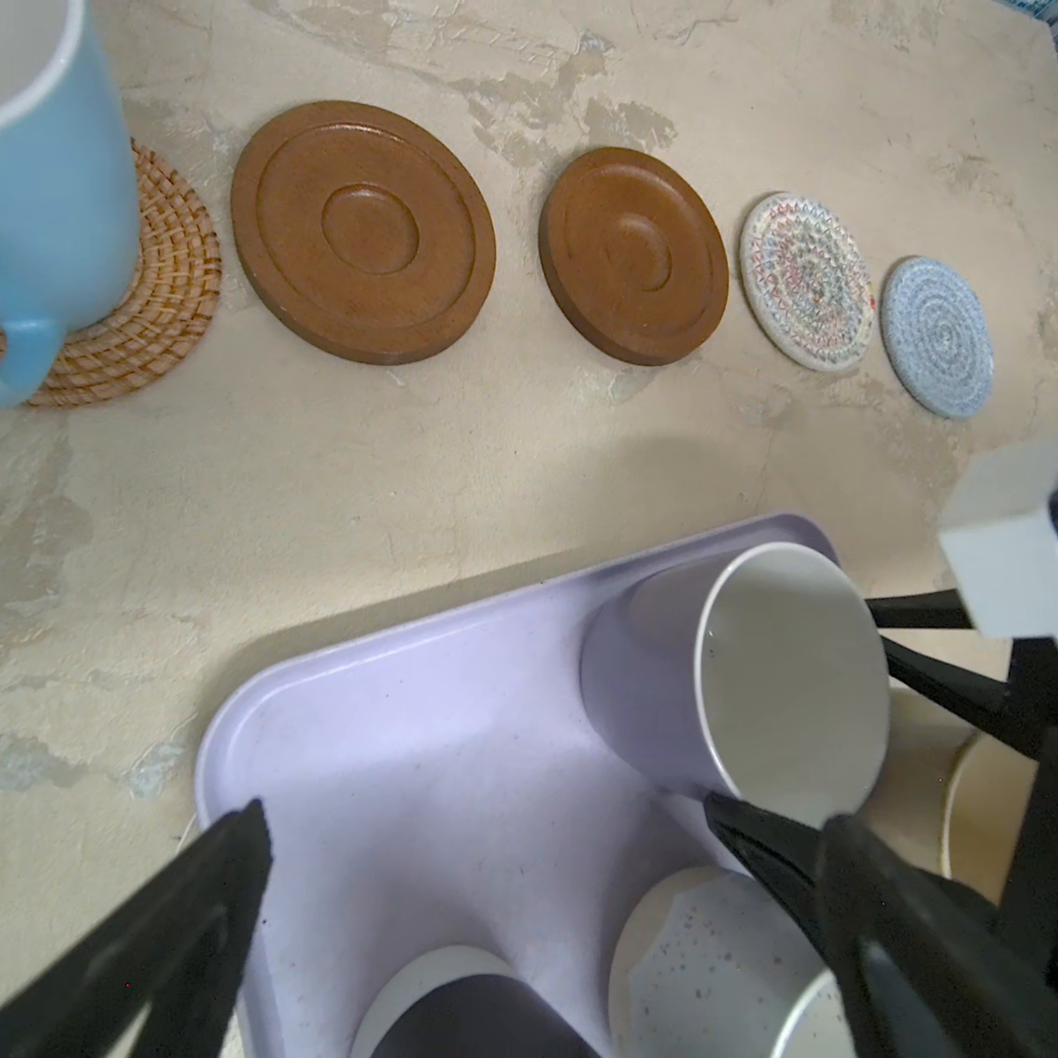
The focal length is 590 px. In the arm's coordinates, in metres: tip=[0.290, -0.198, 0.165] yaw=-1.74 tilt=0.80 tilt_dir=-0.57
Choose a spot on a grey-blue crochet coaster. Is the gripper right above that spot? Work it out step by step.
Grey-blue crochet coaster: pixel (929, 306)
Where the gripper would land: (388, 750)
Error right in the image ≈ 0.342 m
Error up in the image ≈ 0.249 m
Image right, in the arm's axes = (cos(yaw), sin(yaw)) = (cos(-1.74), sin(-1.74)) = (-0.168, -0.986)
Image up, in the arm's axes = (-sin(yaw), cos(yaw)) = (0.986, -0.168)
Move = error right × image right + error up × image up = 0.342 × (-0.168, -0.986) + 0.249 × (0.986, -0.168) = (0.188, -0.379) m
New position = tip + move = (0.290, -0.198) + (0.188, -0.379) = (0.478, -0.577) m
Distance to move = √(0.188² + (-0.379)²) = 0.423 m
Lined up (within 0.02 m)? 0.423 ≥ 0.02, so no
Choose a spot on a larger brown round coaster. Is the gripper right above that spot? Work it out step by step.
Larger brown round coaster: pixel (365, 240)
Where the gripper would land: (388, 750)
Error right in the image ≈ -0.023 m
Error up in the image ≈ 0.195 m
Image right, in the arm's axes = (cos(yaw), sin(yaw)) = (cos(-1.74), sin(-1.74)) = (-0.168, -0.986)
Image up, in the arm's axes = (-sin(yaw), cos(yaw)) = (0.986, -0.168)
Move = error right × image right + error up × image up = -0.023 × (-0.168, -0.986) + 0.195 × (0.986, -0.168) = (0.196, -0.010) m
New position = tip + move = (0.290, -0.198) + (0.196, -0.010) = (0.486, -0.208) m
Distance to move = √(0.196² + (-0.010)²) = 0.196 m
Lined up (within 0.02 m)? 0.196 ≥ 0.02, so no
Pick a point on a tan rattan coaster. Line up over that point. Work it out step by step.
Tan rattan coaster: pixel (112, 358)
Where the gripper would land: (388, 750)
Error right in the image ≈ -0.105 m
Error up in the image ≈ 0.129 m
Image right, in the arm's axes = (cos(yaw), sin(yaw)) = (cos(-1.74), sin(-1.74)) = (-0.168, -0.986)
Image up, in the arm's axes = (-sin(yaw), cos(yaw)) = (0.986, -0.168)
Move = error right × image right + error up × image up = -0.105 × (-0.168, -0.986) + 0.129 × (0.986, -0.168) = (0.145, 0.082) m
New position = tip + move = (0.290, -0.198) + (0.145, 0.082) = (0.435, -0.116) m
Distance to move = √(0.145² + 0.082²) = 0.167 m
Lined up already (within 0.02 m)? 0.167 ≥ 0.02, so no
